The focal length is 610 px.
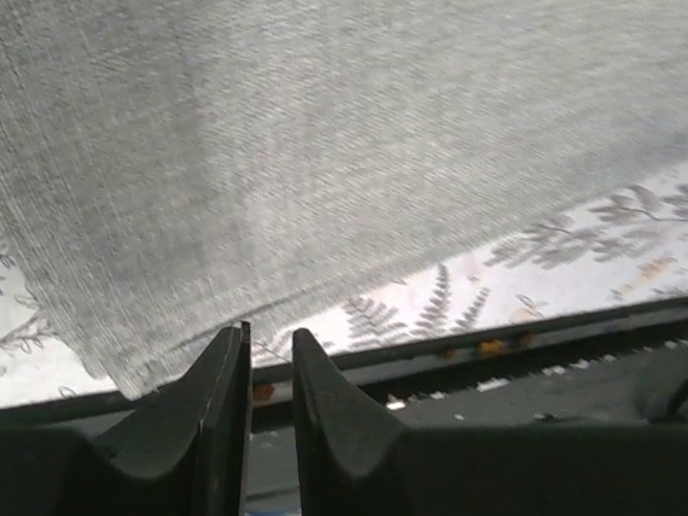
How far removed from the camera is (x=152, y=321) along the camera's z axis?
0.562 feet

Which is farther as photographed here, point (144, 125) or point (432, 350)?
point (432, 350)

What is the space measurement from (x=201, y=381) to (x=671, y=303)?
26.5 centimetres

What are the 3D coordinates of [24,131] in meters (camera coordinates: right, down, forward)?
(-0.068, -0.027, 0.122)

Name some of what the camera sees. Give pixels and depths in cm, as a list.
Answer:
- napkin [310, 124]: 15.2 cm

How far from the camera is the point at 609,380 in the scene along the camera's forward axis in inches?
12.53

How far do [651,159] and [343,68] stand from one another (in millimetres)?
128

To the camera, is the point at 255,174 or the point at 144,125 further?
the point at 255,174

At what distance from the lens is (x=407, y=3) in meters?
0.142

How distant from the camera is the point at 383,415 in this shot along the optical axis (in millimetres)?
92

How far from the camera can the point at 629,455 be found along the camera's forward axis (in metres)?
0.035

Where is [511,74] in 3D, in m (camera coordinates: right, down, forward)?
(0.044, -0.049, 0.169)

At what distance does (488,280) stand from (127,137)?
5.51 inches

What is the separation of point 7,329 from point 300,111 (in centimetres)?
9.5

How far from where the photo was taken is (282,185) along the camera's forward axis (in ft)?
0.525

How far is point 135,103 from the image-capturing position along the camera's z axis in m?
0.129

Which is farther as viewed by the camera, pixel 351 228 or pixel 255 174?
pixel 351 228

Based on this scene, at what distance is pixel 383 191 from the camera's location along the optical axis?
176 mm
